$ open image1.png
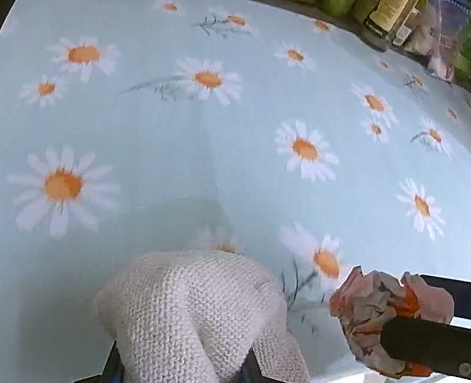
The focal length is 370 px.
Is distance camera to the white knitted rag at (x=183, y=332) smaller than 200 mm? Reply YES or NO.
YES
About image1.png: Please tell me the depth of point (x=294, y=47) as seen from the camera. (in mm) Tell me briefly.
Looks like 394 mm.
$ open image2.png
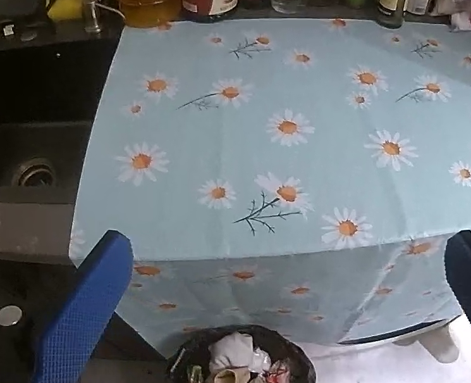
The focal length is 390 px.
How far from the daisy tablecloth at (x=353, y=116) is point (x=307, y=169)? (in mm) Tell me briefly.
Straight line: 112 mm.
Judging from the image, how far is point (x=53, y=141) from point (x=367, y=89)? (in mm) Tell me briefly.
~600 mm
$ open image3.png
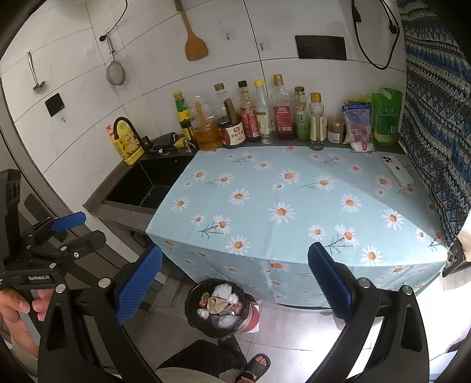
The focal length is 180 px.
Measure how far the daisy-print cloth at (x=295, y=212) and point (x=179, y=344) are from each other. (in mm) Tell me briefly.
roughly 1201 mm
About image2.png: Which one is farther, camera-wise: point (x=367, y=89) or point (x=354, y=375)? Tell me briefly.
point (x=354, y=375)
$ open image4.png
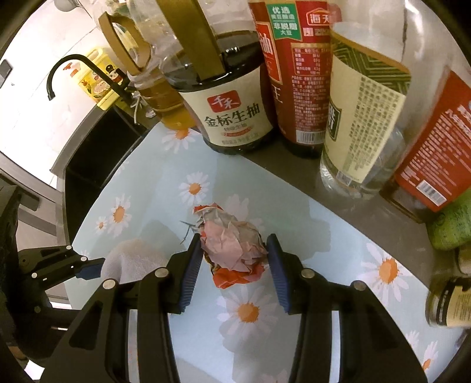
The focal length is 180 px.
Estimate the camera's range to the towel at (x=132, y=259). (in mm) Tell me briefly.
135 mm, roughly.
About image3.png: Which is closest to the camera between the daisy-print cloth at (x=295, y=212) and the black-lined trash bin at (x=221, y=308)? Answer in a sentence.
It's the daisy-print cloth.
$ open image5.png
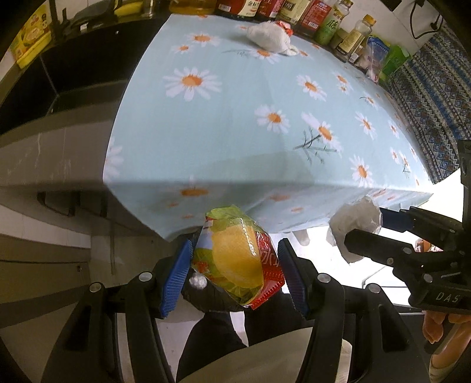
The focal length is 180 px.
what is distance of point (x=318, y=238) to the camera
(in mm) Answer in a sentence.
It's 1148 mm away.
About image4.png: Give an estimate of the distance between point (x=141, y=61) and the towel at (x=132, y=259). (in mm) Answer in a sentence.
It comes to 216 mm.
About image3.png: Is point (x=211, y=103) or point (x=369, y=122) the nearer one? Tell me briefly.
Point (x=369, y=122), I think.
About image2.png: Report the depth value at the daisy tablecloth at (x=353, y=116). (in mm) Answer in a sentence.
It's 491 mm away.
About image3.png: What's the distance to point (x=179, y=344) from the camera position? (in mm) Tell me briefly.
Roughly 882 mm from the viewpoint.
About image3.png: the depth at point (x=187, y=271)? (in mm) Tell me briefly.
Somewhere near 673 mm.
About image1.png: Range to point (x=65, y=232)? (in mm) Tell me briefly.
Depth: 183 mm.
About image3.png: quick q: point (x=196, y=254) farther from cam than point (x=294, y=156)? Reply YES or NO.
NO
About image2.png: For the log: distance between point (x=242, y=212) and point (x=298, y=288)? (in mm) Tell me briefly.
Around 139 mm, point to point.
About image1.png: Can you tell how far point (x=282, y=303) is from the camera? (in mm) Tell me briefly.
128 mm, roughly.
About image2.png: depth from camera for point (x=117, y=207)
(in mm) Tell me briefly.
Maybe 422 mm.
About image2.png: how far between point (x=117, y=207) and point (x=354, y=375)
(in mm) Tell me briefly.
~995 mm
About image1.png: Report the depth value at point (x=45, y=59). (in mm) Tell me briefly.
Estimated at 254 mm.
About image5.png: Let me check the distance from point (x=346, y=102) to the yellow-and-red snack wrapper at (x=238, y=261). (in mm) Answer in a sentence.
The distance is about 331 mm.
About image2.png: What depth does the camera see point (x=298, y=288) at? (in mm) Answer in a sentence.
It's 480 mm away.
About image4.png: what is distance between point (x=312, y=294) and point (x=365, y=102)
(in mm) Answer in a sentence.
I'd say 86 mm.
